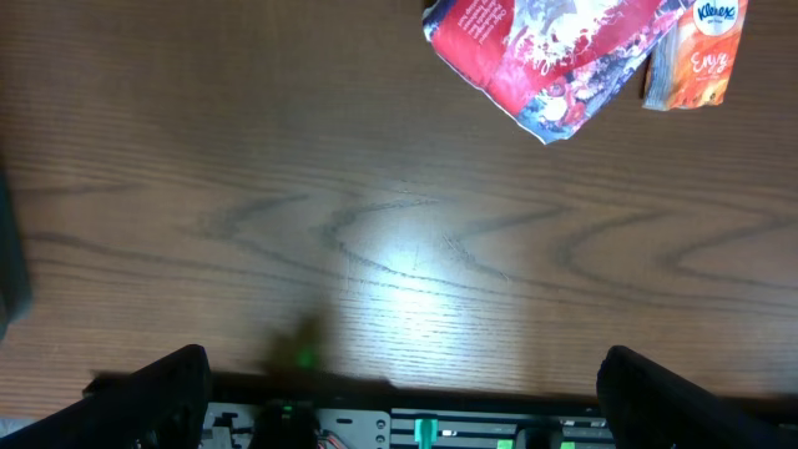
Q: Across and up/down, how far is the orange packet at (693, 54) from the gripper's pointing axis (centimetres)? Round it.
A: Right 19 centimetres, then up 6 centimetres.
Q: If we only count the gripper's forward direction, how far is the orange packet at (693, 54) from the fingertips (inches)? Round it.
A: 9 inches.
